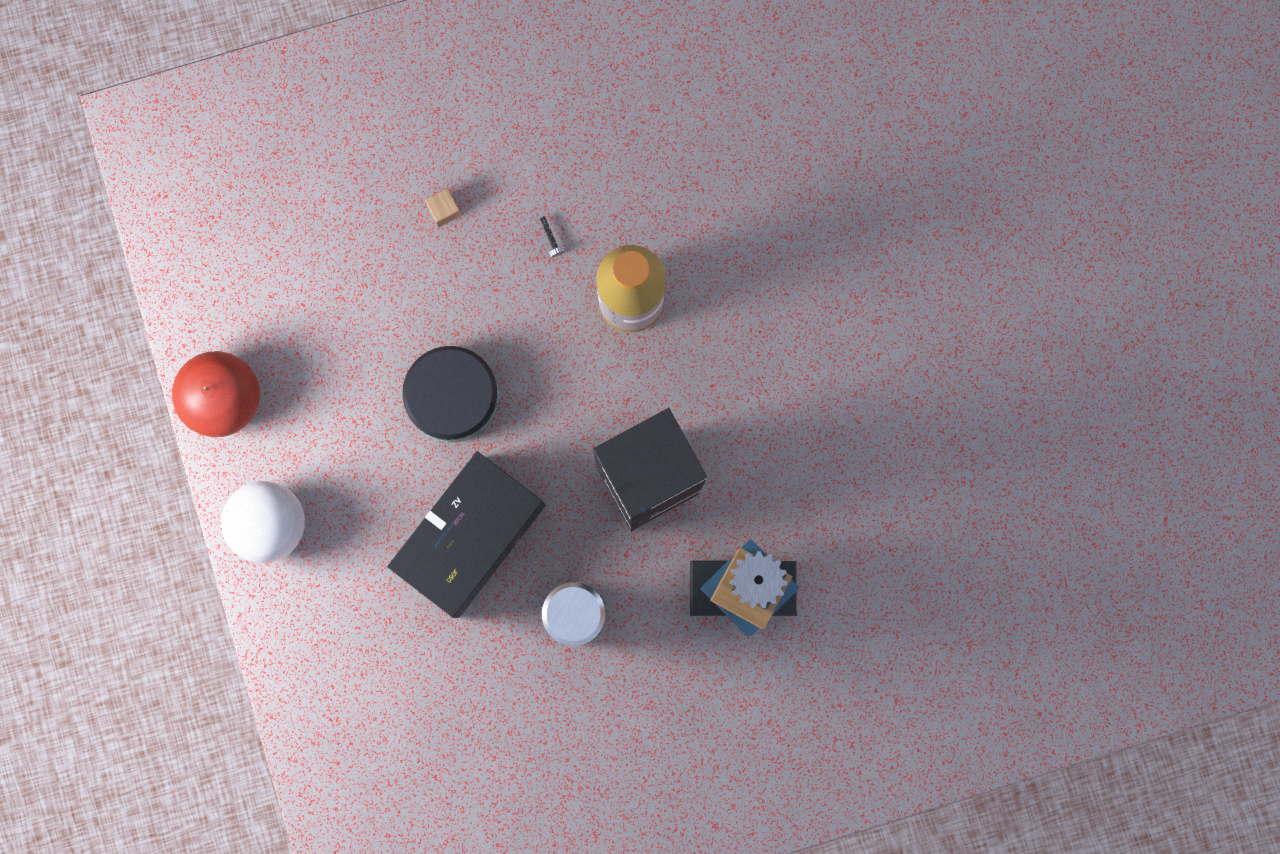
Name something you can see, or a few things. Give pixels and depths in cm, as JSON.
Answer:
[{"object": "gear", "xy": [768, 580], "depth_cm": 152.0}, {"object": "box", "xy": [649, 469], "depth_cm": 150.2}]

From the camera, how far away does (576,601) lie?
156.2cm

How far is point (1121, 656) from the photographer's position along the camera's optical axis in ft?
5.553

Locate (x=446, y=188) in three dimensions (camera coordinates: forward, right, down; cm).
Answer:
(171.1, -17.6, -21.7)

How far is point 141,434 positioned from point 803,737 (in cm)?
108.0

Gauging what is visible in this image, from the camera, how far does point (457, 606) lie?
1.633 meters

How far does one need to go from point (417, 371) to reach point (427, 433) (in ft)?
0.185

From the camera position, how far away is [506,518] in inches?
64.61

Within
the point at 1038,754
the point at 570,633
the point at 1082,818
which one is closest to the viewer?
the point at 570,633

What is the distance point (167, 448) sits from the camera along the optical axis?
7.807 ft

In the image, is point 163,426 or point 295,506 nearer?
point 295,506

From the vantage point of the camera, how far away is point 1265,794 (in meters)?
2.340

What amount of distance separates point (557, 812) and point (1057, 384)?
59.7 cm

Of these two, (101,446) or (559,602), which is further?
(101,446)

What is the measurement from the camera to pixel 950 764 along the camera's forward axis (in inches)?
66.23

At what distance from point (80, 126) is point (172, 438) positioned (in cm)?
42.5

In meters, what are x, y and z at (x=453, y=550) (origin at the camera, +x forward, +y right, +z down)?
(1.638, -0.163, 0.108)

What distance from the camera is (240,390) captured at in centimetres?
165.2
